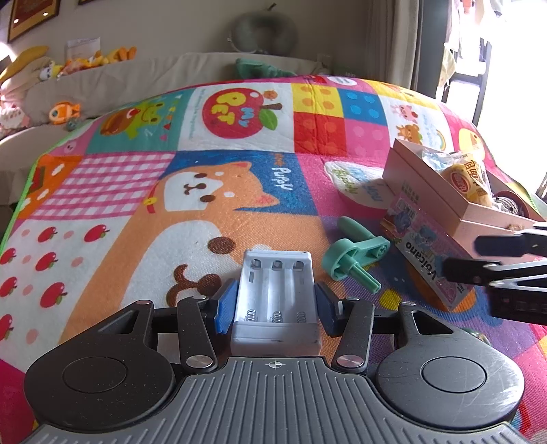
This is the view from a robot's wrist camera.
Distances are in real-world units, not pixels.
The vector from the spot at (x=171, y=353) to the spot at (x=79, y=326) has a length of 0.078 m.
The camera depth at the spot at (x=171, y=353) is 0.115 m.
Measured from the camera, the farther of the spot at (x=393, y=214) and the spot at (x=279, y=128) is the spot at (x=279, y=128).
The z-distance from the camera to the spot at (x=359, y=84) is 0.507 m.
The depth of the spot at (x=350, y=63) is 1.069 m.
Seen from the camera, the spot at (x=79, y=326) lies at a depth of 0.124 m.
